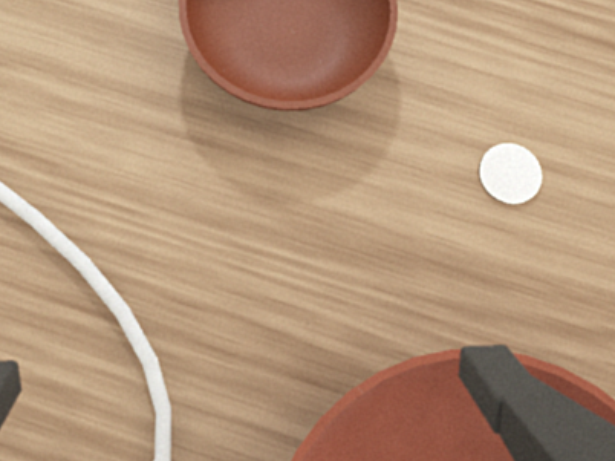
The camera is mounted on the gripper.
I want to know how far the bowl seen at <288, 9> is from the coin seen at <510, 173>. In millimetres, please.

approx. 116 millimetres

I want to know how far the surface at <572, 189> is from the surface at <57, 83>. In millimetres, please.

approx. 220 millimetres

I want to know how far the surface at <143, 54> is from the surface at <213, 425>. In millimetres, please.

approx. 154 millimetres

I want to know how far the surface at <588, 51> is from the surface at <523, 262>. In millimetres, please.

approx. 101 millimetres

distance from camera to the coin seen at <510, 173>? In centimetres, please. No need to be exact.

approx. 27 centimetres

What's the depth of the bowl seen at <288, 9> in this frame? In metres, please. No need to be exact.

approx. 0.27 metres

